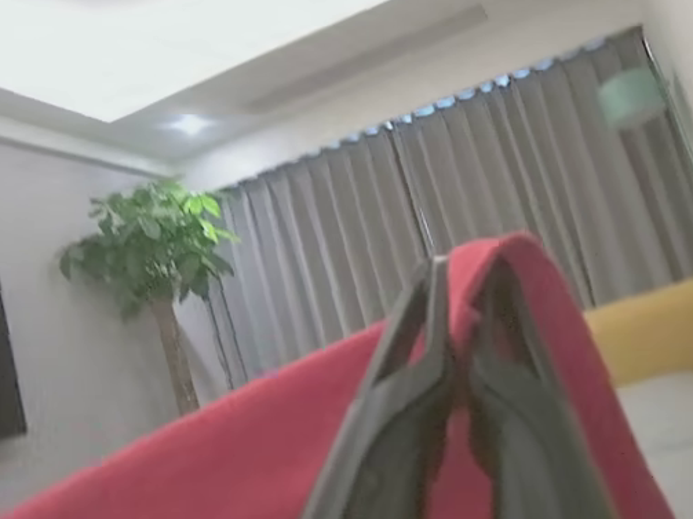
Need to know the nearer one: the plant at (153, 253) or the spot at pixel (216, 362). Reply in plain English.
Comparing the plant at (153, 253) and the spot at pixel (216, 362), the smaller distance from the camera belongs to the plant at (153, 253).

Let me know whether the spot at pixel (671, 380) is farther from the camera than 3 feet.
yes

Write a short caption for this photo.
Gripper holding red material indoors

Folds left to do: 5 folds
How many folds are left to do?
5 folds

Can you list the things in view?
A gripper, red cloth-like material, a leafy plant, grey curtains, a ceiling light and something yellow are in view.

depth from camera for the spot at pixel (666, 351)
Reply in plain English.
The spot at pixel (666, 351) is at a depth of 8.4 feet.

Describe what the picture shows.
A tilted, slightly blurry view of a room shows a grey gripper pinching smooth red material, with a leafy plant and long curtains behind it.

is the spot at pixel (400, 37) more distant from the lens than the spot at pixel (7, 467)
yes

